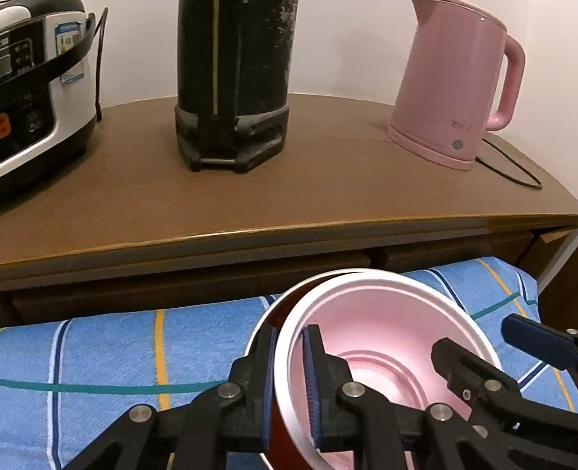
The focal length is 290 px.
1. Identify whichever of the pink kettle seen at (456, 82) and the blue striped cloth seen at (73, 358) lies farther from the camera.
pink kettle
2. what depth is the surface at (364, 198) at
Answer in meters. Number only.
0.238
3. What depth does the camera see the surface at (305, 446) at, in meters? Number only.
0.073
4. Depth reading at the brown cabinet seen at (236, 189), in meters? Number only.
0.225
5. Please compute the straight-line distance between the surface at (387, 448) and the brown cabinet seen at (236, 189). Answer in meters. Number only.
0.205
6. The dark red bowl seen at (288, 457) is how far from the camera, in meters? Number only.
0.075
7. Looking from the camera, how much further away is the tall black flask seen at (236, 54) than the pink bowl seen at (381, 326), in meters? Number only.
0.025
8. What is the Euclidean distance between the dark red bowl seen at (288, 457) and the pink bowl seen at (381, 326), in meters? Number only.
0.095
